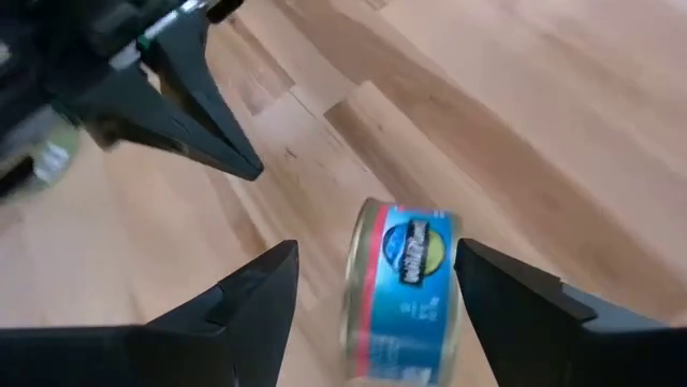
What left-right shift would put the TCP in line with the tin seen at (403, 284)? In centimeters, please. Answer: 0.9 cm to the right.
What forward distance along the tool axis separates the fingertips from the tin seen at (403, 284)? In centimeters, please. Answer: 1.4 cm more.
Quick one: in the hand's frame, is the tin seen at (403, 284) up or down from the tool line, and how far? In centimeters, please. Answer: Estimate: 2.2 cm down.
